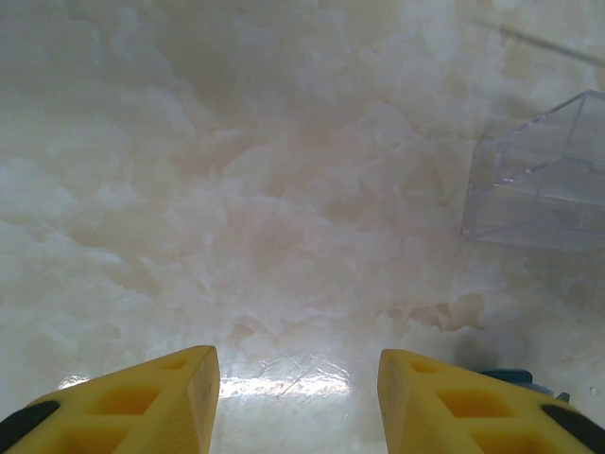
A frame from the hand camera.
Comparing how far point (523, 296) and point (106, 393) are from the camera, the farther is point (523, 296).
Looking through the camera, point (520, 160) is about 24.9 centimetres away.
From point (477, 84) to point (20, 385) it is 30.4 centimetres.
